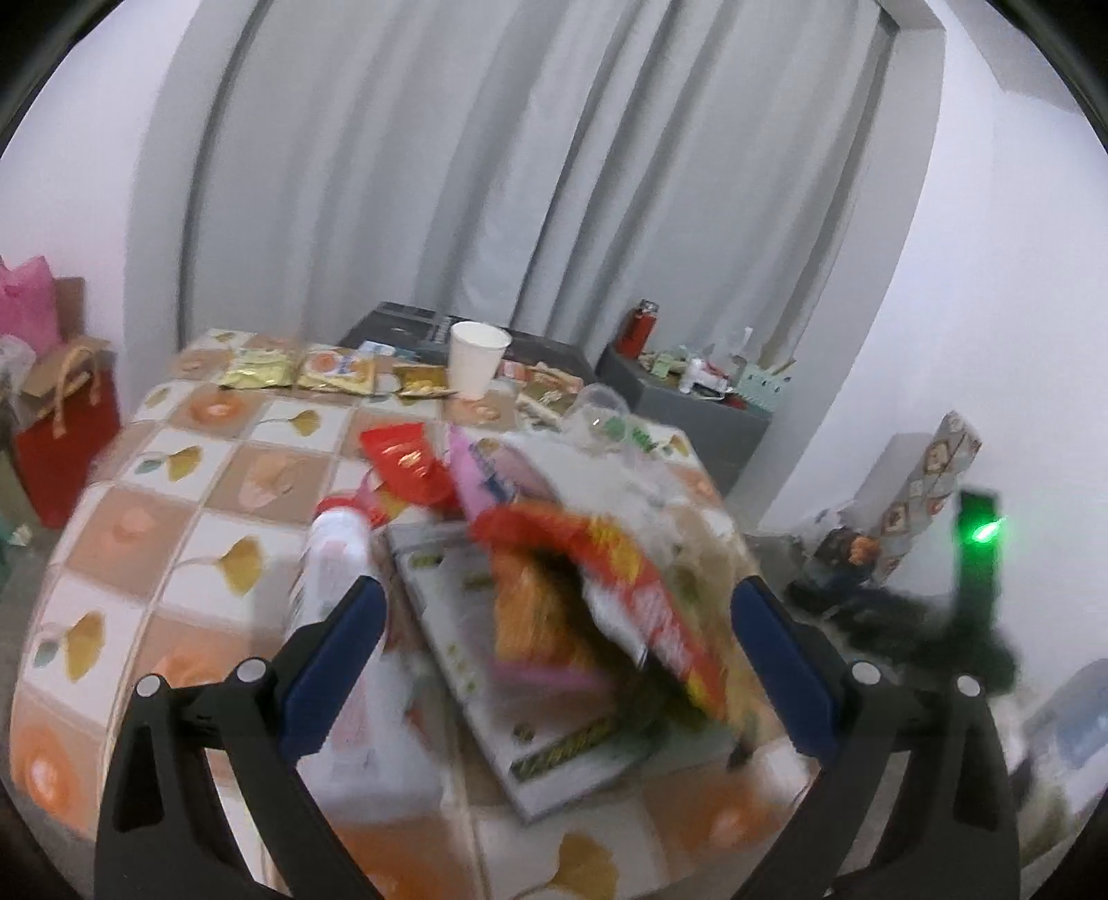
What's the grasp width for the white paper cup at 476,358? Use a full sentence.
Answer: The real-world width of the white paper cup at 476,358 is close to 6.9 cm.
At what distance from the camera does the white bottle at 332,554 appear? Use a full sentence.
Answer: From the lens, the white bottle at 332,554 is about 21.2 cm away.
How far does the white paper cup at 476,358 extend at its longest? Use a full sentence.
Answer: The actual length of the white paper cup at 476,358 is close to 10.4 cm.
